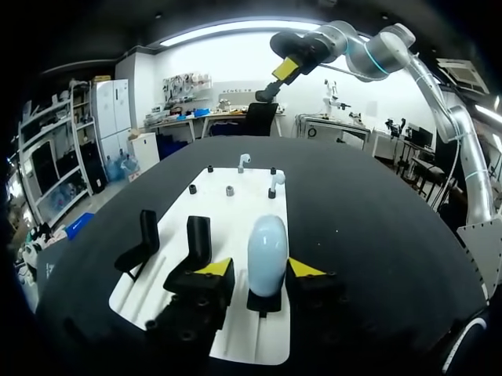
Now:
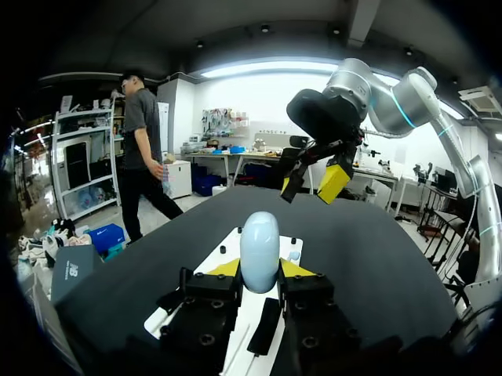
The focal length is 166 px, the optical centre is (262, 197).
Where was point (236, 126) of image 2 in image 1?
[199, 89]
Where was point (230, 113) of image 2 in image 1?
[191, 77]
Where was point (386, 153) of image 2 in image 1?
[356, 107]
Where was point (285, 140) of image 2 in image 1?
[250, 97]
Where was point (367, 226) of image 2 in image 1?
[349, 162]
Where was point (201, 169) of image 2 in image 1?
[167, 138]
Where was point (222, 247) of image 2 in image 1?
[192, 186]
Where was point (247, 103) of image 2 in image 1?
[209, 65]
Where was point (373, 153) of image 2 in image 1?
[343, 105]
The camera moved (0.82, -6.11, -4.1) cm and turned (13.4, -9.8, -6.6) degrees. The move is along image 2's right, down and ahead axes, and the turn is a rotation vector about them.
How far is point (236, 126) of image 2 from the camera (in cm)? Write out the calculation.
Same point in image 1: (199, 89)
Lens distortion: too large to triangulate
Estimated depth ≈ 313.9 cm
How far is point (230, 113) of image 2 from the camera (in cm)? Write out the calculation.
Same point in image 1: (191, 77)
Lens distortion: too large to triangulate
Estimated depth ≈ 310.0 cm
